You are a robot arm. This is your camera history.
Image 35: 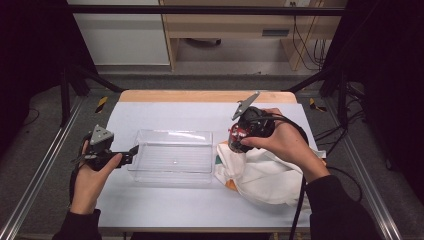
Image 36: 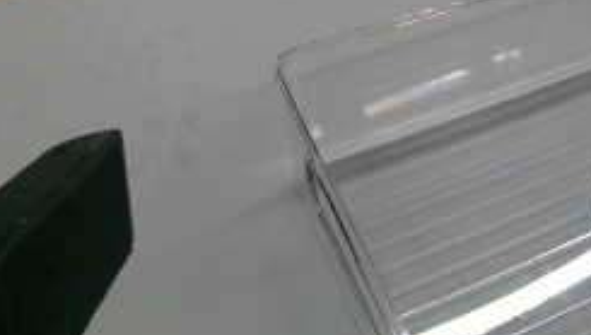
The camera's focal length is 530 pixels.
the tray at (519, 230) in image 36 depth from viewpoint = 22.7 centimeters
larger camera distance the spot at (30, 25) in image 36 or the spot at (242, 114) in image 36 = The spot at (30, 25) in image 36
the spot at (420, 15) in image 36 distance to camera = 19.6 centimeters
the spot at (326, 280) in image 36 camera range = 22.1 centimeters
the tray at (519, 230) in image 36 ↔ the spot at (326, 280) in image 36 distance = 8.6 centimeters
